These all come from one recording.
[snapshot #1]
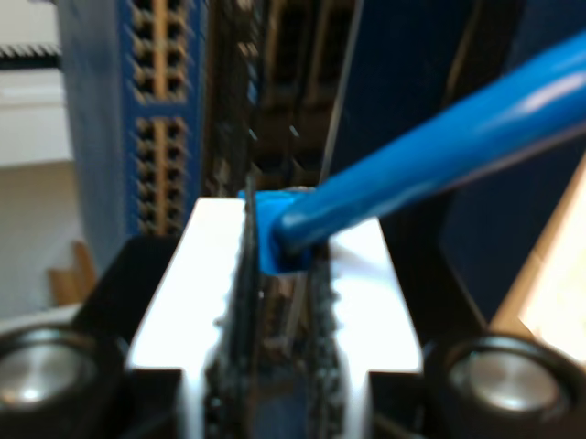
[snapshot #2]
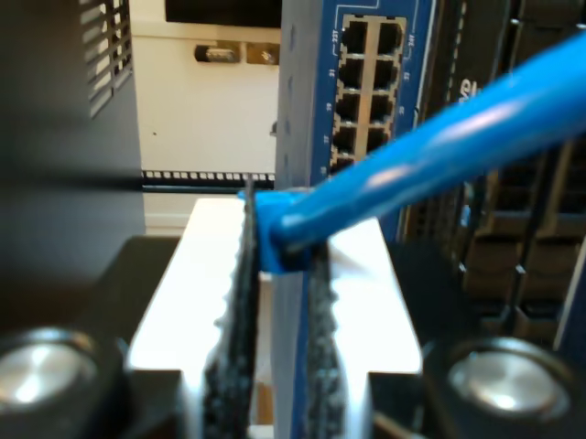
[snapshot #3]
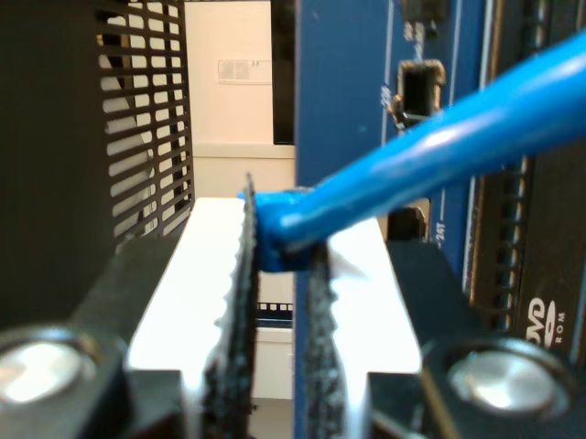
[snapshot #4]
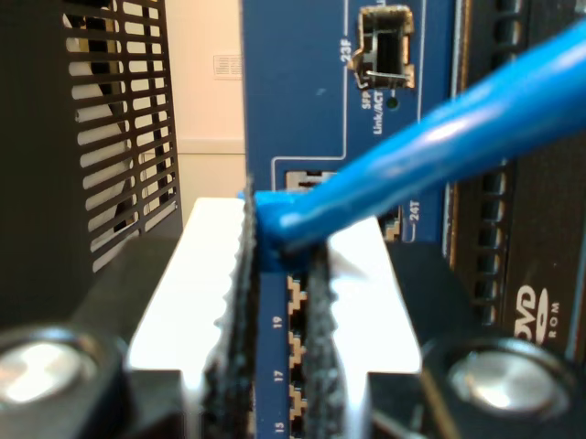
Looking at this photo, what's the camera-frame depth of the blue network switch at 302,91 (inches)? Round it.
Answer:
5 inches
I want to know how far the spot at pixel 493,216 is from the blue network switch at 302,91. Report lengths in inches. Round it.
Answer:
2 inches
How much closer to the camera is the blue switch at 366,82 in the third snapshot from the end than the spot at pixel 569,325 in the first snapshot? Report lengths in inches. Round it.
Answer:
4 inches
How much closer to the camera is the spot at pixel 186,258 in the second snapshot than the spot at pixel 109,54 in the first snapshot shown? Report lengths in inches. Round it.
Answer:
8 inches
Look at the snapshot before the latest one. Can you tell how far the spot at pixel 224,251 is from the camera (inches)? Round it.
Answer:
4 inches
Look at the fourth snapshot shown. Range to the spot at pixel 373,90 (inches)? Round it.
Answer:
5 inches
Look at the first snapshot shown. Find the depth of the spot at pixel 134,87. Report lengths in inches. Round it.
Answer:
11 inches
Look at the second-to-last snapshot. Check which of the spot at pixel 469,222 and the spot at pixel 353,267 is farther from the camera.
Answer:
The spot at pixel 469,222
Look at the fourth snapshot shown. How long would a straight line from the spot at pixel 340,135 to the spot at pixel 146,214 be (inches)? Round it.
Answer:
15 inches
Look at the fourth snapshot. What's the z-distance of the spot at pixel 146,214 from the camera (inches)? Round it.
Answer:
19 inches
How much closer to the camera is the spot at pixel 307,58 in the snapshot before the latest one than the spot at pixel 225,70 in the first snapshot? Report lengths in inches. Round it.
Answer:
6 inches
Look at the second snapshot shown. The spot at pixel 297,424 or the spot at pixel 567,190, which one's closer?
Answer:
The spot at pixel 567,190
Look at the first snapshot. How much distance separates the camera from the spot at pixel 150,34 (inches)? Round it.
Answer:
11 inches
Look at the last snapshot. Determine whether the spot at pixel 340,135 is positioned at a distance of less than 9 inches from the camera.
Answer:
Yep
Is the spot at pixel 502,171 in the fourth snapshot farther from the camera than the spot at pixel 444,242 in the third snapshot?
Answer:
Nope
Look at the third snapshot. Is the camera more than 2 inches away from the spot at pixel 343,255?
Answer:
Yep
